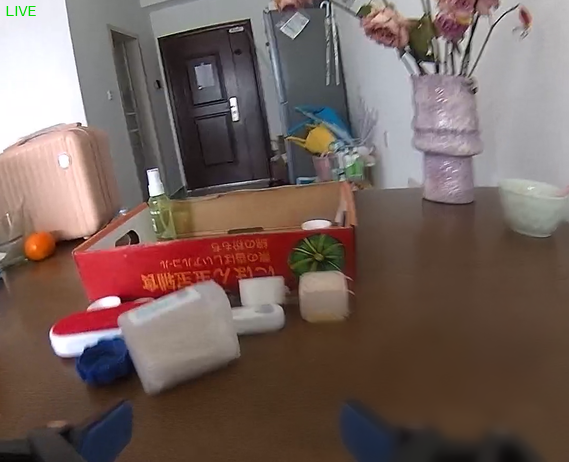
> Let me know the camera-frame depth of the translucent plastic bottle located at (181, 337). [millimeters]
277mm
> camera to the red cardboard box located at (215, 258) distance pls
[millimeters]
409mm
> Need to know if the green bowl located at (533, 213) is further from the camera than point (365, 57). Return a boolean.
False
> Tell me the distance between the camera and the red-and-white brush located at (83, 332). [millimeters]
332mm
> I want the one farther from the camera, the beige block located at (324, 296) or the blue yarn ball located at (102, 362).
The beige block
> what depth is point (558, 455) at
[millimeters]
173mm
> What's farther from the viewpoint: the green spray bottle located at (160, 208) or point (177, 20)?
Point (177, 20)
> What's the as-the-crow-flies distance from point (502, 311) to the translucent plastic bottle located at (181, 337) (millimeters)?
299mm
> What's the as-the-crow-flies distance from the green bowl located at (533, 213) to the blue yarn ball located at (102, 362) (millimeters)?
580mm
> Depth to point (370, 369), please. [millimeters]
284mm
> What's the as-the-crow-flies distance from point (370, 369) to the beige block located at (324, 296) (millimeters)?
87mm
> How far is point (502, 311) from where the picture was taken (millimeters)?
339mm
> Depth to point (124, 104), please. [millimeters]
3558mm
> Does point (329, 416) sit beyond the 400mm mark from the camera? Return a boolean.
False
